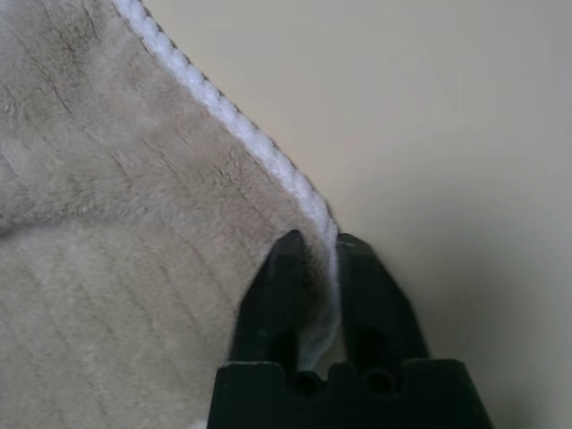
(1) How far from the camera would you say the point at [475, 79] is? Round it.
Solution: Approx. 14 centimeters
(2) The point at [525, 308] is how far from the camera? Round it.
Solution: Approx. 12 centimeters
(3) What's the distance to the point at [512, 62] from the camera position? Round it.
Solution: Approx. 14 centimeters
(4) The point at [486, 107] closer than 8 centimeters to the lens?
Solution: No
(5) Straight-line distance, the point at [88, 205] to the point at [486, 107]? Round it.
Solution: Approx. 15 centimeters
(6) Can you tell how far the point at [79, 148] is from the camera? Round it.
Solution: Approx. 13 centimeters
